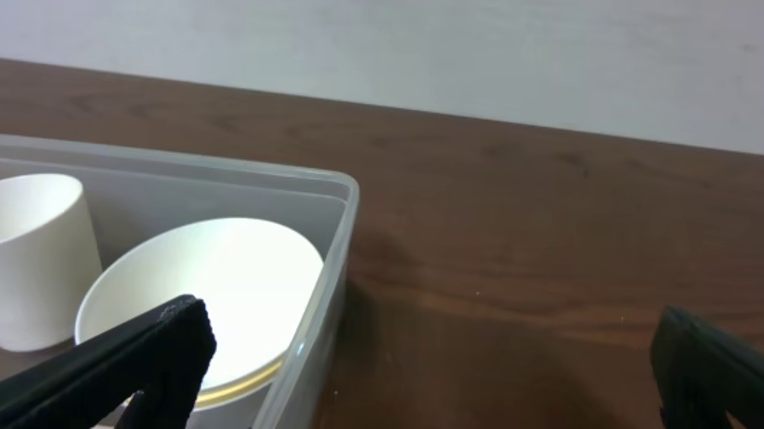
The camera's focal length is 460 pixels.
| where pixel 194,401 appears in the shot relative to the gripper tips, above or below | below |
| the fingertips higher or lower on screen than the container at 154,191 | lower |
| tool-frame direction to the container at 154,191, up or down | down |
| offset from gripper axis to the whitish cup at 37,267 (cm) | 20.5 left and 7.5 down |
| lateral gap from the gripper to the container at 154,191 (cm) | 17.5 left |
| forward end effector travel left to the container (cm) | 19.1 |
